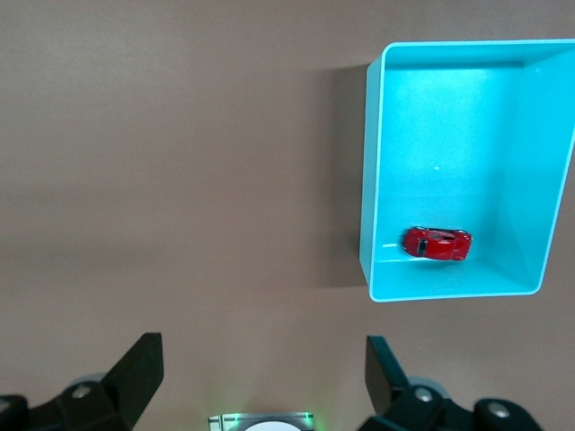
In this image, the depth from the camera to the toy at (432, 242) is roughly 50.9 cm.
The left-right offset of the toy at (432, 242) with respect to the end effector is 22.4 cm to the right.
